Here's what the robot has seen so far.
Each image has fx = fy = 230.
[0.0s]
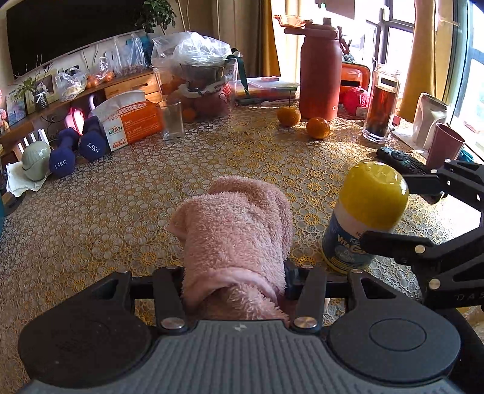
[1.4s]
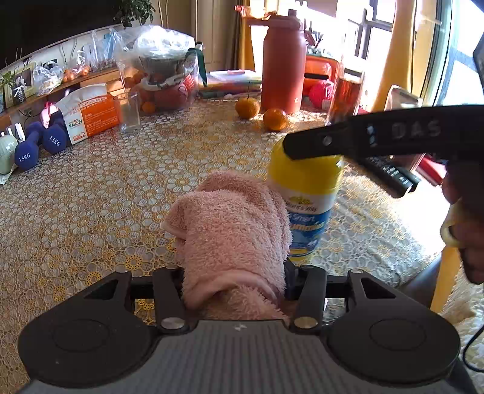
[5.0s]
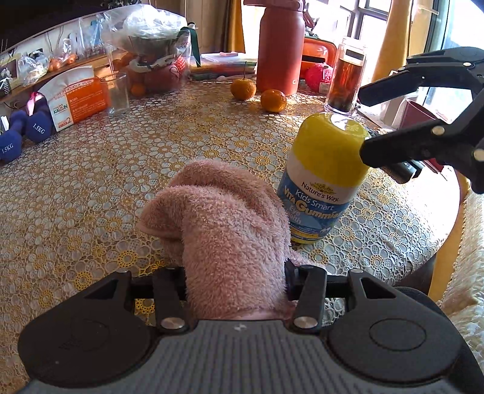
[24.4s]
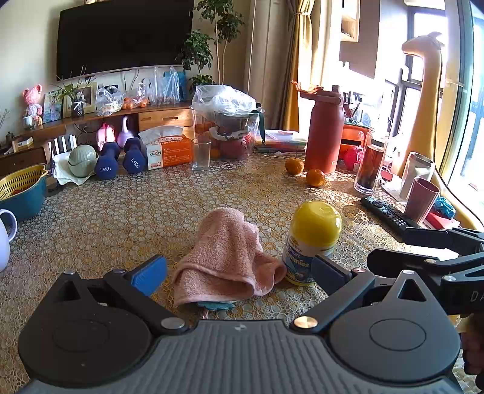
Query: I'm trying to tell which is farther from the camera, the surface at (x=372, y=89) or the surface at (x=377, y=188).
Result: the surface at (x=372, y=89)
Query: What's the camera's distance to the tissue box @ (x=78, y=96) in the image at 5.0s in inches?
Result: 12.7 in
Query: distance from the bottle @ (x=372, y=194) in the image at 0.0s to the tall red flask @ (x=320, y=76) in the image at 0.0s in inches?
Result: 15.8 in
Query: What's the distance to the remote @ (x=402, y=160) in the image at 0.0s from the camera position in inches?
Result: 13.6 in
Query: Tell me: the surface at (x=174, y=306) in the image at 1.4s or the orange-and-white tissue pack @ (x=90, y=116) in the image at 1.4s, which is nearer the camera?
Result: the surface at (x=174, y=306) in the image at 1.4s
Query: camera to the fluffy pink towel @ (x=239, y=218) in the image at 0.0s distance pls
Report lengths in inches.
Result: 4.3 in
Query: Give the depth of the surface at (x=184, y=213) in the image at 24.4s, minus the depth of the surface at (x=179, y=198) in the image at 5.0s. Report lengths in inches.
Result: 11.4 in
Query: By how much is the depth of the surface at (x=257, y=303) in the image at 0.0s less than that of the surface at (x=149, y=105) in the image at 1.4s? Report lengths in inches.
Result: 15.4 in
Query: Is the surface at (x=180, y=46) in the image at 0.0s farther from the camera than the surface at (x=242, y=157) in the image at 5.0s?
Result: yes
